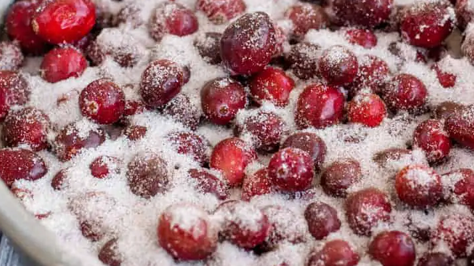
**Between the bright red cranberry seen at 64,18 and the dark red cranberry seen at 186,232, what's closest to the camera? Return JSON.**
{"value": "dark red cranberry"}

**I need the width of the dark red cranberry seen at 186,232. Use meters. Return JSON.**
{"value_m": 0.015}

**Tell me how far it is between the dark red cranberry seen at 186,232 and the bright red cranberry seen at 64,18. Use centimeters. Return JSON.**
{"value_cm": 8.9}

